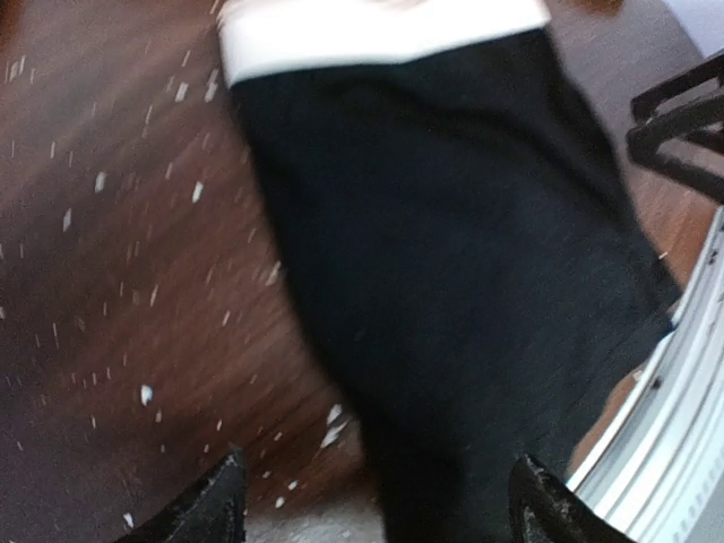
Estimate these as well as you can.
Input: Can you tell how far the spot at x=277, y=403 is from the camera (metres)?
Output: Around 0.122 m.
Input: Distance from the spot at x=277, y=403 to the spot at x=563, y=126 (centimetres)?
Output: roughly 17.9 cm
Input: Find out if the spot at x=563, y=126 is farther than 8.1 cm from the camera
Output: yes
